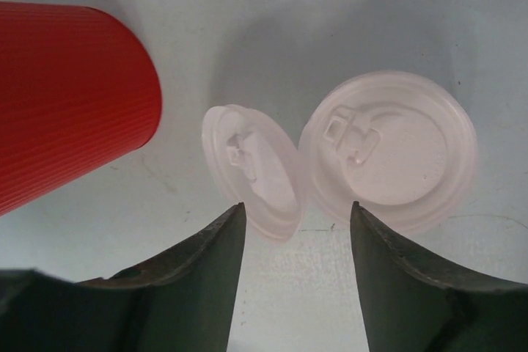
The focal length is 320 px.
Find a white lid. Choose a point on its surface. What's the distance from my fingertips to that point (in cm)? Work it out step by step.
Where the fingertips would meet: pixel (297, 212), depth ≈ 14.9 cm
White lid: pixel (389, 139), depth ≈ 17.3 cm
Forward = object depth - fingertip depth = 17.3 - 14.9 = 2.4 cm
Right of the fingertips ≈ 5.0 cm
Down from the fingertips ≈ -3.7 cm
Straight-line distance = sqrt(forward^2 + right^2 + down^2) = sqrt(2.4^2 + 5.0^2 + (-3.7)^2) = 6.7 cm
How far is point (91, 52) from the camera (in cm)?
17.6
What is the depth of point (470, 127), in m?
0.16
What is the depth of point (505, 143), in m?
0.18
